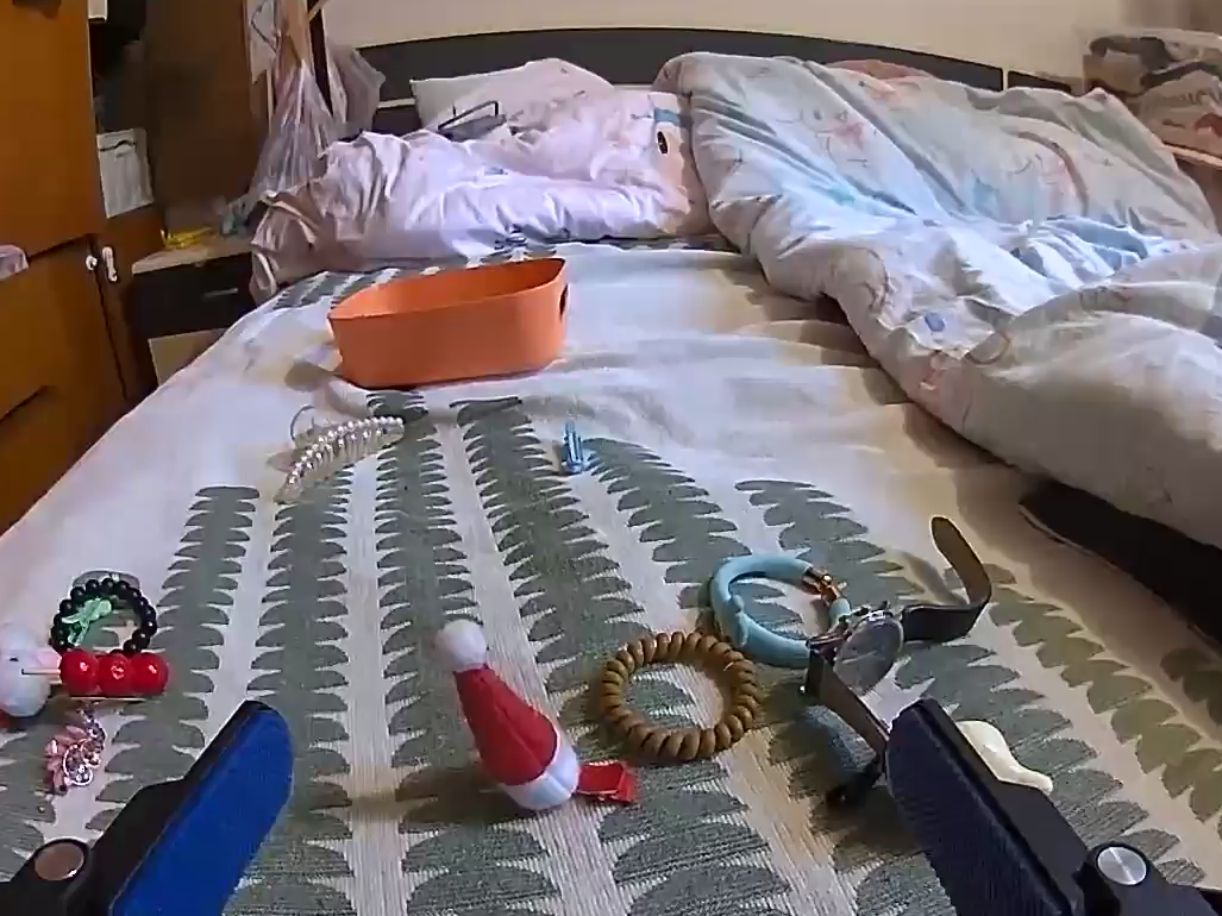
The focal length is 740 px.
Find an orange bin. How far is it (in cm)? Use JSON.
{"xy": [490, 320], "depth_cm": 54.9}
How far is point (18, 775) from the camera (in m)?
0.222
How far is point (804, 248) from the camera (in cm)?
70.1
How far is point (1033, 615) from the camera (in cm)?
28.8
